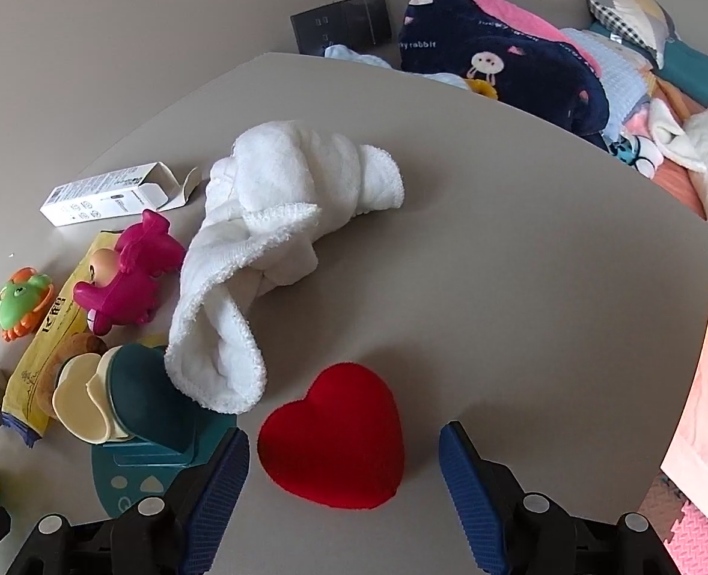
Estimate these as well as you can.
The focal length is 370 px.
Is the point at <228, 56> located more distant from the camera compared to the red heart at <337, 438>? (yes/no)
Yes

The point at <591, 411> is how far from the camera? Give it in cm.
11.5 centimetres

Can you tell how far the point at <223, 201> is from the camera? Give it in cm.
15.0 centimetres

